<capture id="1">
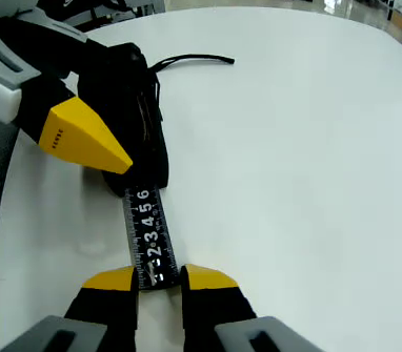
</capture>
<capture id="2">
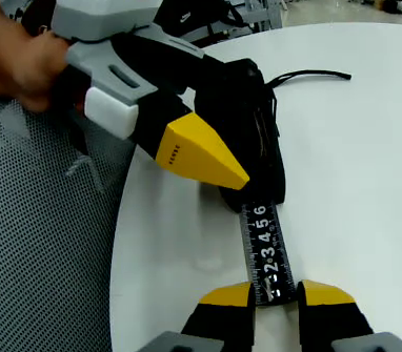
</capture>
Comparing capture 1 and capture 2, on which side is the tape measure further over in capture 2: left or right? right
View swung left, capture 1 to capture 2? yes
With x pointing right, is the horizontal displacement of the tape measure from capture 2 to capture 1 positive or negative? negative
